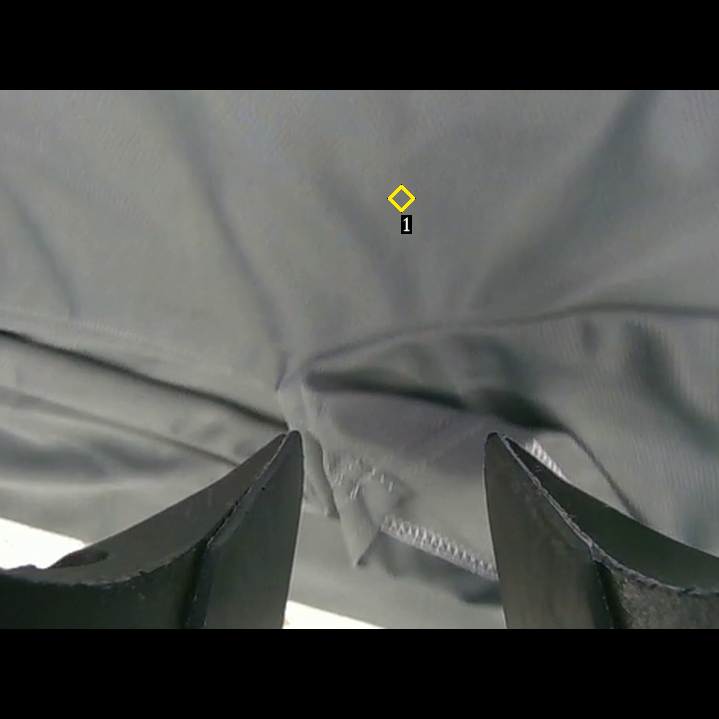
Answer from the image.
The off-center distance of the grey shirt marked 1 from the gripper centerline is 2 millimeters to the right.
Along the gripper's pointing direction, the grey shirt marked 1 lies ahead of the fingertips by 56 millimeters.
